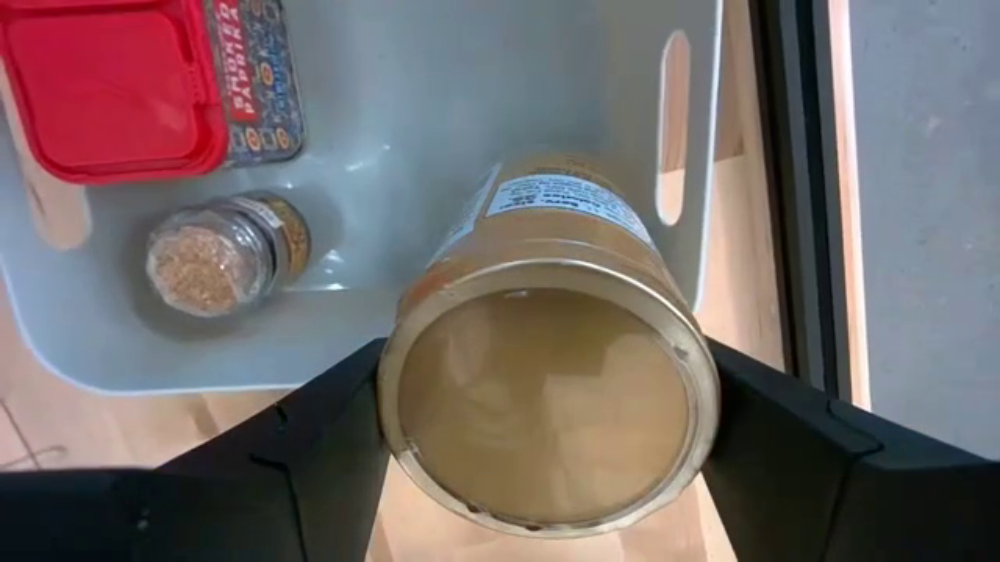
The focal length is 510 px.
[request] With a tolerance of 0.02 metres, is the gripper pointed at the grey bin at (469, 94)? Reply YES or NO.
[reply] NO
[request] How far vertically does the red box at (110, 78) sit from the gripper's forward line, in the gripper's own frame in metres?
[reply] 0.058 up
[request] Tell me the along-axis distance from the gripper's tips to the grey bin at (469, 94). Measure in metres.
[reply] 0.127
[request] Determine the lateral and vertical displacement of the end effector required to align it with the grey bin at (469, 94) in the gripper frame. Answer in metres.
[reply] 0.022 left, 0.053 up
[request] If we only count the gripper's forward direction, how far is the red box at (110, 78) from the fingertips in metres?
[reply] 0.036
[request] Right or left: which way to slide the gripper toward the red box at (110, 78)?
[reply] left
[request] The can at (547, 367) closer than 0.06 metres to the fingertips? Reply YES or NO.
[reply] YES
